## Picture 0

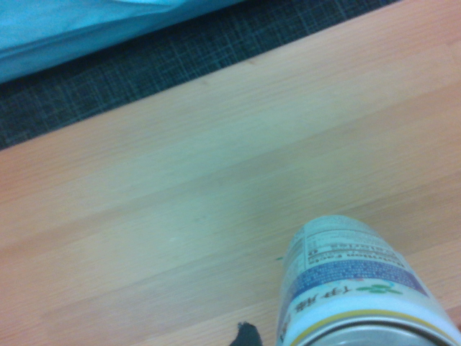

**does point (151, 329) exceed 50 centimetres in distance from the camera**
no

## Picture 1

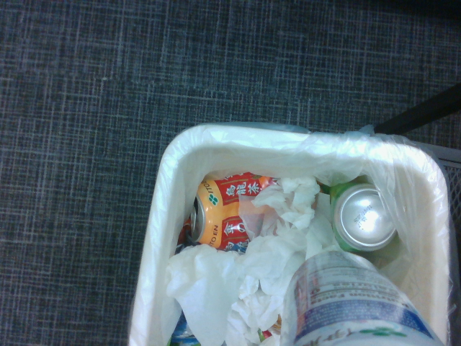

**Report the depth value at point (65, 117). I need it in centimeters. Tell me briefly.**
The camera sees point (65, 117) at a depth of 66.7 centimetres.

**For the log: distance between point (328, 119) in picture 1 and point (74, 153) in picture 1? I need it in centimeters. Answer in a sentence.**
Measured in 3D, the distance from point (328, 119) in picture 1 to point (74, 153) in picture 1 is 39.4 centimetres.

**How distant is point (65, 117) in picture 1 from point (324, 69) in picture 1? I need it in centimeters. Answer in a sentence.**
Measured point to point, point (324, 69) in picture 1 and point (65, 117) in picture 1 are 40.6 centimetres apart.

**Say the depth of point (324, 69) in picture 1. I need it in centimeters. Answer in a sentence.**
Point (324, 69) in picture 1 appears at a camera distance of 68.9 centimetres.

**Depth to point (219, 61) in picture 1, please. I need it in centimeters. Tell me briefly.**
The camera depth at point (219, 61) in picture 1 is 68.0 centimetres.

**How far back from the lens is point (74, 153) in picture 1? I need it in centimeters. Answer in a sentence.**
Point (74, 153) in picture 1 appears at a camera distance of 66.6 centimetres.

